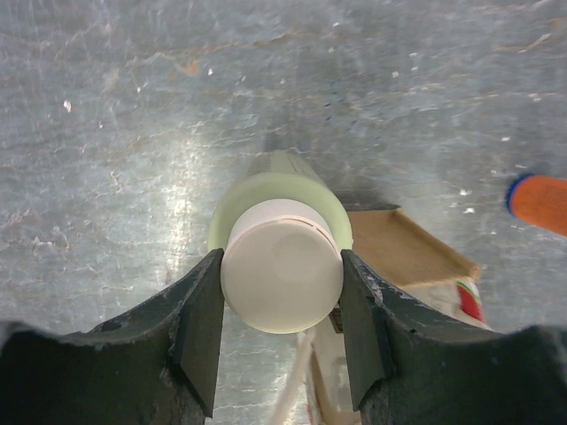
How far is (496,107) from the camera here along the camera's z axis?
380mm

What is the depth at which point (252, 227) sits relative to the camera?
0.12 meters

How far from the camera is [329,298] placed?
132 mm

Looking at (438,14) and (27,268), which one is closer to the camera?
(438,14)

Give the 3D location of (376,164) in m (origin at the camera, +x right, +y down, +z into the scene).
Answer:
(0.098, -0.053, 0.384)

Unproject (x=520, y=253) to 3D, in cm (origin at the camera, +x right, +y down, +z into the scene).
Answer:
(29.3, 5.3, 43.3)

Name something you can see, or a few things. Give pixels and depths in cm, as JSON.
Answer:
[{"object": "pale-green cylindrical bottle", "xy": [283, 186], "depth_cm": 15.5}]

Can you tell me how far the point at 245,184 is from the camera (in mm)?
159

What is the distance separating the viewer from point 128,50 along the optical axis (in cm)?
33.0

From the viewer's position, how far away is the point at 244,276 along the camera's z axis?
12.7cm

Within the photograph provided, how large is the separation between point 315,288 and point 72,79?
337 mm

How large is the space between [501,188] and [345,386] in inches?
11.90

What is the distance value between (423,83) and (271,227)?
317 mm

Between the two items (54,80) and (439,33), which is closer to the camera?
(54,80)

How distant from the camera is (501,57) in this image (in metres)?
0.37

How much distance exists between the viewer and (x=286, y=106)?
0.36 metres

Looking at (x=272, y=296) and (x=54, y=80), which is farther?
(x=54, y=80)

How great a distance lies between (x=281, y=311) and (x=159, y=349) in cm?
6.9
